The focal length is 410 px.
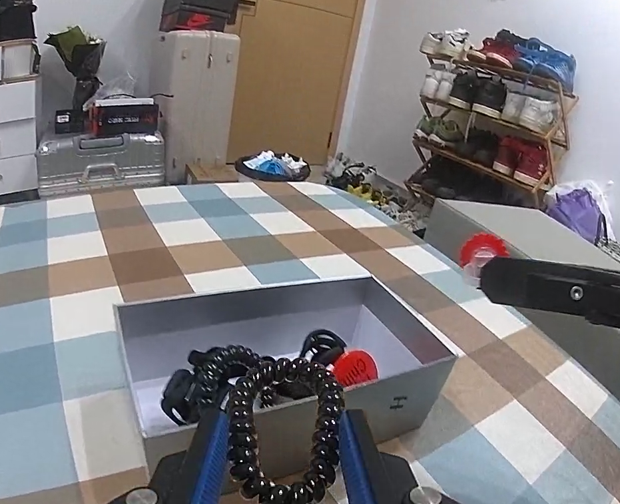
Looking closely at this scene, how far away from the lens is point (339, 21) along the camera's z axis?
2.20 meters

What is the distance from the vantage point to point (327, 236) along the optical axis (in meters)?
0.51

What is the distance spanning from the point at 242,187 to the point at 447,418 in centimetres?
46.9

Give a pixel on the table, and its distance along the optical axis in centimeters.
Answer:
(16,333), 25.2 centimeters

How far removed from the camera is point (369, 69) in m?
2.33

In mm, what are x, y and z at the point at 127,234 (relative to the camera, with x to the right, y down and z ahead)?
(-201, -25, 425)

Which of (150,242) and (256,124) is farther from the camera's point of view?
(256,124)

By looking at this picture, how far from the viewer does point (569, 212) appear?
48.56 inches

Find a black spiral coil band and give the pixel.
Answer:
(283,433)

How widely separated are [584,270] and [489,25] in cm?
197.0

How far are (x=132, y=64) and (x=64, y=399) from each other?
1.99 m

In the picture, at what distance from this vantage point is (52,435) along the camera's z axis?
0.19 metres

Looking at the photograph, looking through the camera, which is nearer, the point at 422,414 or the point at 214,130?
the point at 422,414

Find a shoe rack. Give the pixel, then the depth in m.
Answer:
[496, 113], 1.369 m

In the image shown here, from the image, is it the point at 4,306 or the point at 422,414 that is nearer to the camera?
the point at 422,414

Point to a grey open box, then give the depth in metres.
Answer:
(416,393), 0.222 metres

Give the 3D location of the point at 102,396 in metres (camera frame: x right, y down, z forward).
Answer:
(-0.131, 0.087, 0.222)

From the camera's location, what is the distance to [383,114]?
226.7 centimetres

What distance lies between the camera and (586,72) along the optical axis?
1.23 meters

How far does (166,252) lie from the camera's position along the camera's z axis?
404mm

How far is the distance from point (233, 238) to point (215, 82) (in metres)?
1.32

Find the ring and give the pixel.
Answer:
[481, 253]
